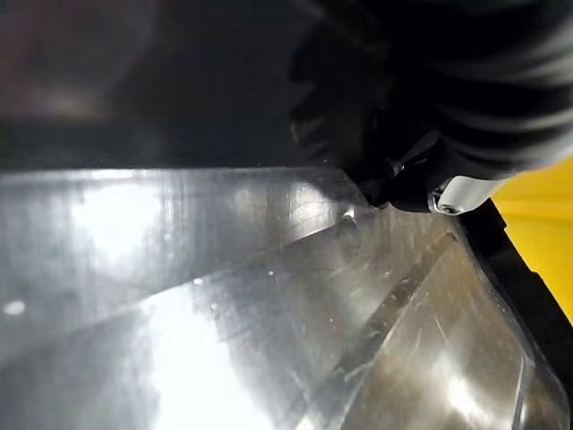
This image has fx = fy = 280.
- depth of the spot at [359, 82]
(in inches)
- The z-distance from the camera to the spot at [359, 82] is 3 inches.
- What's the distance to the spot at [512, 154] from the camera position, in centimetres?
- The z-distance from the camera to the spot at [512, 154] is 7 centimetres.
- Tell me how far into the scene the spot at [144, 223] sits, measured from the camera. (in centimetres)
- Measured from the camera, the spot at [144, 223] is 6 centimetres away.
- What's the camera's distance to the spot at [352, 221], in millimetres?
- The spot at [352, 221] is at a depth of 121 millimetres.
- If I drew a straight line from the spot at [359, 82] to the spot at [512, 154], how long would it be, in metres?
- The 3D distance between the spot at [359, 82] and the spot at [512, 154] comes to 0.04 metres.
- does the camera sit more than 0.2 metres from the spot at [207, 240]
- No.
